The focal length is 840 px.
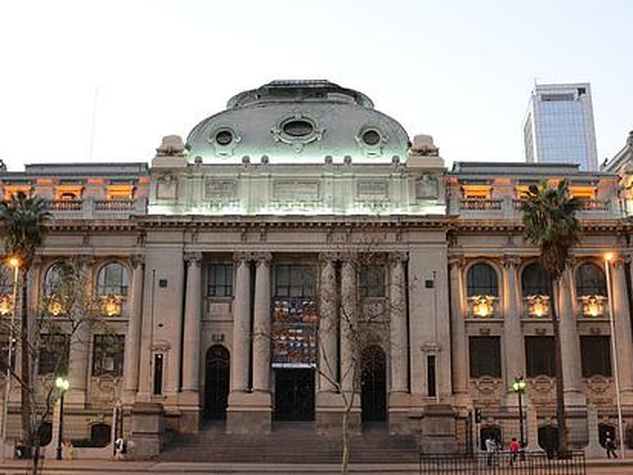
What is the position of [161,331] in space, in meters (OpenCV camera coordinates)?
(-9.89, 6.02, 53.27)

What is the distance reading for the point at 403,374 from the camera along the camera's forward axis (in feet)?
172

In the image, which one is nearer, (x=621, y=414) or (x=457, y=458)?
(x=457, y=458)

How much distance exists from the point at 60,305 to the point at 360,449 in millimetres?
20501

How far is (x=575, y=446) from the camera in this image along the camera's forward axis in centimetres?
5129

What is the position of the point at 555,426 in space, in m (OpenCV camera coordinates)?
(15.05, 11.91, 52.84)

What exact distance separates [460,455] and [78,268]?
29211 mm

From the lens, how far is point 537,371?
54860mm

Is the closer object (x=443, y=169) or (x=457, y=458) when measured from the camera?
(x=457, y=458)

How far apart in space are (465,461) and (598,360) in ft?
71.7

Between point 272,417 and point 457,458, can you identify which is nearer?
point 457,458

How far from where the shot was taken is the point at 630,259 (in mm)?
55856

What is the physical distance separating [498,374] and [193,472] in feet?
80.0

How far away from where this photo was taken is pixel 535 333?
55.2 meters

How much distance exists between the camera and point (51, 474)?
119 ft

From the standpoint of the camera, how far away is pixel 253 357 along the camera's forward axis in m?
53.4

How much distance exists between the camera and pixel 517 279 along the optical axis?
2195 inches

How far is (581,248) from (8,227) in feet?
119

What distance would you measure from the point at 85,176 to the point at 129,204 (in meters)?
6.03

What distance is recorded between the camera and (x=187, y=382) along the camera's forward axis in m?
52.3

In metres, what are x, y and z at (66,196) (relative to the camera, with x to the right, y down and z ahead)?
(-17.96, -2.92, 59.85)
